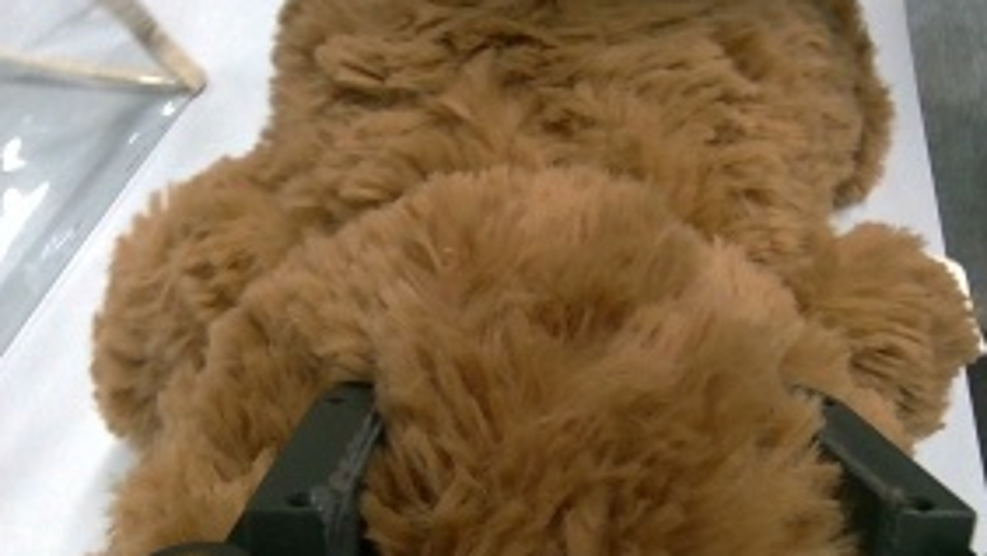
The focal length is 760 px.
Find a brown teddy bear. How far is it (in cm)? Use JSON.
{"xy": [586, 400], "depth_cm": 8.6}
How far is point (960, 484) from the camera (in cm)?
19.9
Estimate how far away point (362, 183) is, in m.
0.155
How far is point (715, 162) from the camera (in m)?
0.155
